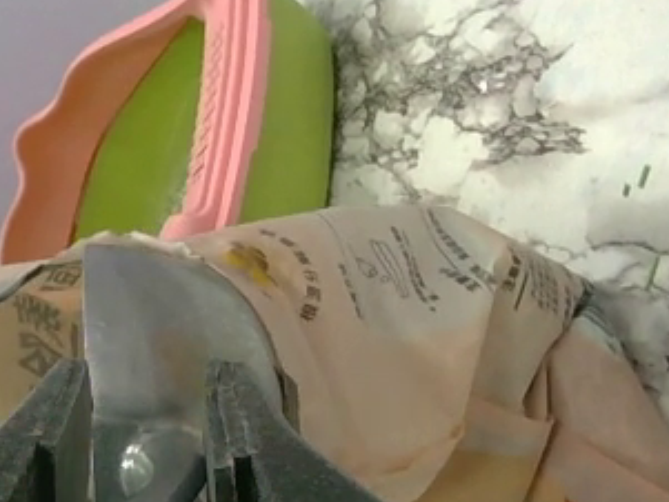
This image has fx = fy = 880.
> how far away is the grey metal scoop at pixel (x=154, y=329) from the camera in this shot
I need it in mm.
164 mm
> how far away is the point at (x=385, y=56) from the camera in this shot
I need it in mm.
568 mm
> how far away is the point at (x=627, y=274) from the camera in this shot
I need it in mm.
352 mm
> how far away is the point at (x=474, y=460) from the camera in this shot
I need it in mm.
291 mm
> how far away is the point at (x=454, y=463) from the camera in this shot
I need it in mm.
290 mm
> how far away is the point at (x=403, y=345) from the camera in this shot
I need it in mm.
272 mm
